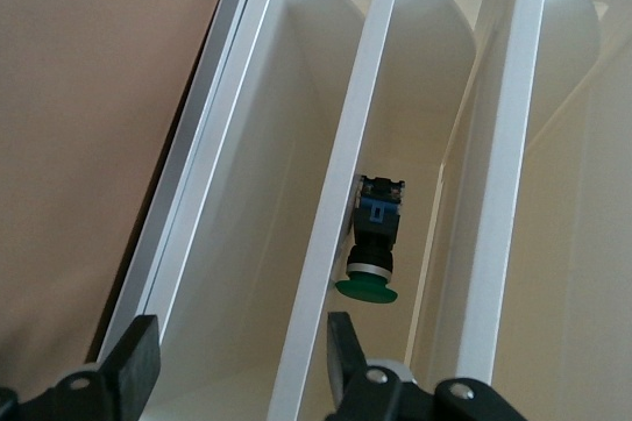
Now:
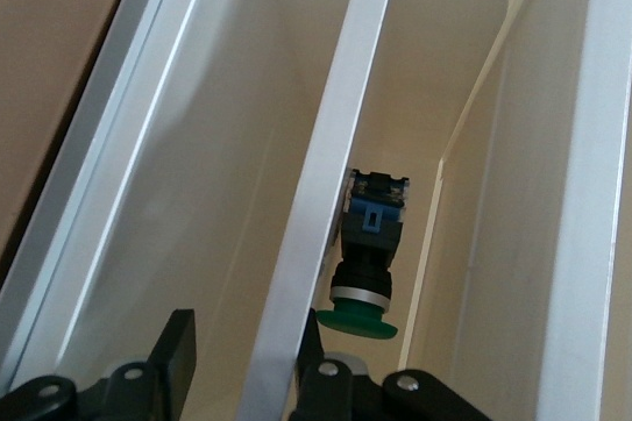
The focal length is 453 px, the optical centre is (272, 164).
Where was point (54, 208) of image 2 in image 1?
[161, 213]
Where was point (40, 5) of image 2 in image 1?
[152, 76]
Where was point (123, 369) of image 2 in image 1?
on the gripper
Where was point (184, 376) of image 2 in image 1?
on the gripper
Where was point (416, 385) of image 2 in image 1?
on the gripper
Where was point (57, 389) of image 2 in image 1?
on the gripper
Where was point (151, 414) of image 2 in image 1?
on the gripper
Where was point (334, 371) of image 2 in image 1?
on the gripper
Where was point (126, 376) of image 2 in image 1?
on the gripper
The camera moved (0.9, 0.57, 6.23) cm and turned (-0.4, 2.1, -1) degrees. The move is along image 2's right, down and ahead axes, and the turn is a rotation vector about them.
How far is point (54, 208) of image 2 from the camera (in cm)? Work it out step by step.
Match in image 1: (161, 213)
Lens distortion: small
Without the rotation = (161, 213) rotated by (0.4, -2.1, 1) degrees = (142, 208)
Disparity in x = 142 - 54 = 88 px
Pixels from centre = 142 - 272 = -130 px
Depth = (focal length * move right - pixels from centre * move ahead) / disparity = (453 * 0.9 - (-130) * 6.23) / 88 = (407.7 - (-809.9)) / 88 = 1217.6 / 88 = 13.8 cm
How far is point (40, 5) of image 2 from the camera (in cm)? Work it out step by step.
Match in image 1: (152, 76)
Lens distortion: small
Without the rotation = (152, 76) rotated by (0.4, -2.1, 1) degrees = (135, 70)
Disparity in x = 135 - 40 = 95 px
Pixels from centre = 135 - 272 = -137 px
Depth = (focal length * move right - pixels from centre * move ahead) / disparity = (453 * 0.9 - (-137) * 6.23) / 95 = (407.7 - (-853.51)) / 95 = 1261.21 / 95 = 13.3 cm
